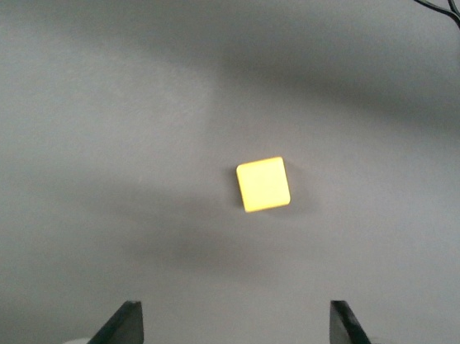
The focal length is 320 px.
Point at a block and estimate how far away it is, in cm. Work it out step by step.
Position in the image: (262, 177)
Edge pixels: (258, 161), (268, 208)
Span in the image = √((268 - 258)² + (208 - 161)²) = 48 px
True span ≈ 5.1 cm
Depth = focal length · true span / span in the image = 320 · 5.1 / 48 = 34.0 cm
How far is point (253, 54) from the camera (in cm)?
37.3
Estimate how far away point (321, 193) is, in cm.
39.0
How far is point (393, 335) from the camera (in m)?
0.411
